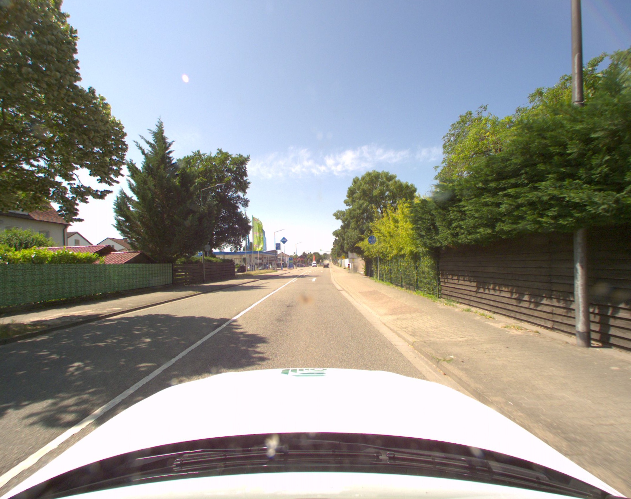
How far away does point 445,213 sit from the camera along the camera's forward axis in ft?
26.0

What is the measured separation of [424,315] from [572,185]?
4483mm

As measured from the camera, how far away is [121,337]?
20.0ft

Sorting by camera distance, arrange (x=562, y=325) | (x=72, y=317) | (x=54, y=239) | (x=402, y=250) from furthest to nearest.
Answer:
(x=54, y=239) → (x=402, y=250) → (x=72, y=317) → (x=562, y=325)

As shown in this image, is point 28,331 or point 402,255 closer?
point 28,331

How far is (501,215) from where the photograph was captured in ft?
18.7

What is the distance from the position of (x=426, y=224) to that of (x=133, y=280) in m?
15.3

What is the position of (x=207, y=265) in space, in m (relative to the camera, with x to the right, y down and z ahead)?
(-10.22, 1.57, 25.69)

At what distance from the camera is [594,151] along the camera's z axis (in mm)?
3864

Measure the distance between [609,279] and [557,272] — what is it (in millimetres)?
894

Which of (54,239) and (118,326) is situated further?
(54,239)

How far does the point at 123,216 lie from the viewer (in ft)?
53.2

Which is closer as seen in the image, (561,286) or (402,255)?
(561,286)

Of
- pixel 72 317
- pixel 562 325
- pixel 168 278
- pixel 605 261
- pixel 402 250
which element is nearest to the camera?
pixel 605 261

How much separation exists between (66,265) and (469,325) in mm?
14759

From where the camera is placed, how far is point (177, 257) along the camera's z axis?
19.0 m

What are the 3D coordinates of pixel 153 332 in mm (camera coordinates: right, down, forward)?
(-3950, 1997, 6497)

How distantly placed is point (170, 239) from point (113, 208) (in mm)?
3713

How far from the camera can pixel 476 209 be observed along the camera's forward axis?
611cm

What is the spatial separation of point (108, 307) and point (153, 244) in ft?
23.3

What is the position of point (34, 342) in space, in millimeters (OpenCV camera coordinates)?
(-6301, 2054, 5817)

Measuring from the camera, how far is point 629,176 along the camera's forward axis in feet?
11.4

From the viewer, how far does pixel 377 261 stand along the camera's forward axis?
2267cm
